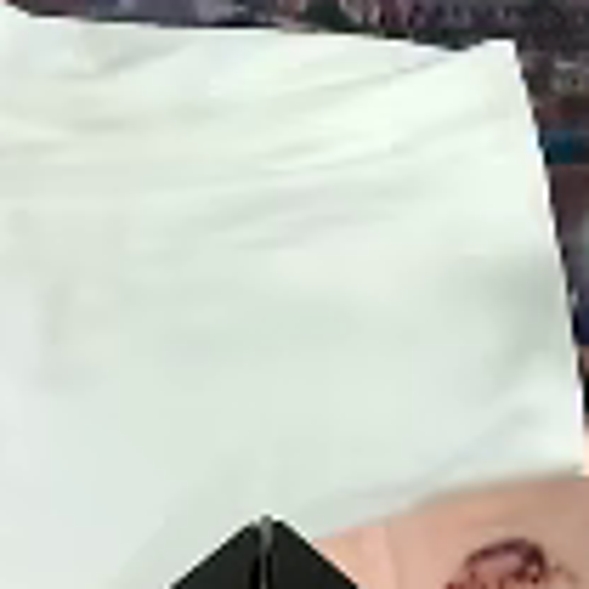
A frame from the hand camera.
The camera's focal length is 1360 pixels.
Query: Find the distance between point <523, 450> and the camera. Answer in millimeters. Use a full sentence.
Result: The distance between the lens and point <523, 450> is 640 millimeters.
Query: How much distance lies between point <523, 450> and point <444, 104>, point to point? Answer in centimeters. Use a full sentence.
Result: The segment joining point <523, 450> and point <444, 104> has a length of 16.8 centimeters.
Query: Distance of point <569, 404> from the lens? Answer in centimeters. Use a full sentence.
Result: Point <569, 404> appears at a camera distance of 65.7 centimeters.
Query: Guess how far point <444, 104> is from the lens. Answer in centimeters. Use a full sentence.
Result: In this image, the depth of point <444, 104> is roughly 65.4 centimeters.
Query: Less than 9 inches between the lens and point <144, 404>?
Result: no
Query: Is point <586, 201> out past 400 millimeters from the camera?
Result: yes
